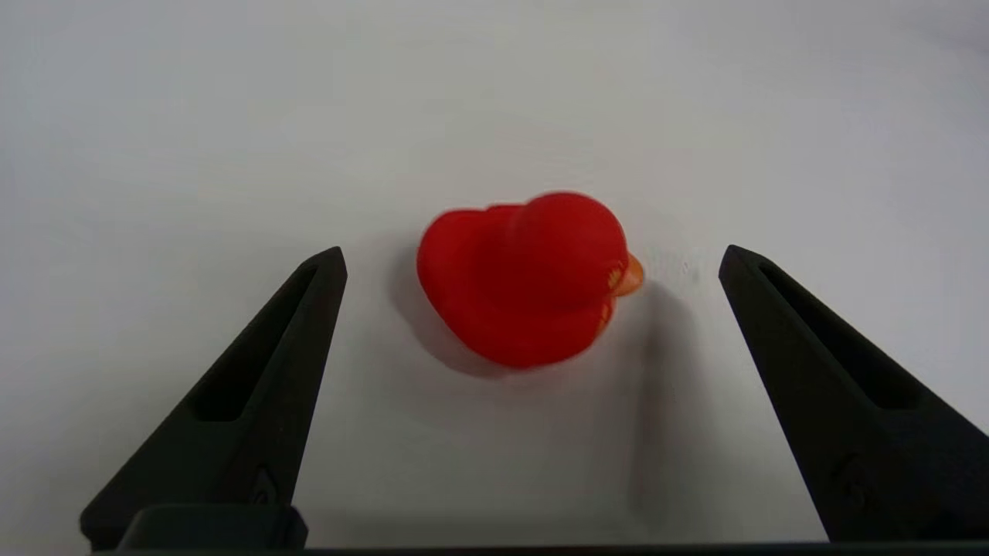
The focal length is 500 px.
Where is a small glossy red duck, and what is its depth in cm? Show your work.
Position in the image: (527, 267)
Opposite edges: (429, 300), (638, 262)
Apparent size = √((638 − 429)² + (300 − 262)²) = 212 px
Real size ≈ 5.1 cm
Depth = focal length × real size ÷ apparent size = 500 × 5.1 ÷ 212 = 12.0 cm
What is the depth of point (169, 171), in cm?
16.4
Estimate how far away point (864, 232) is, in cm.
15.5
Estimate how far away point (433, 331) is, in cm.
13.7
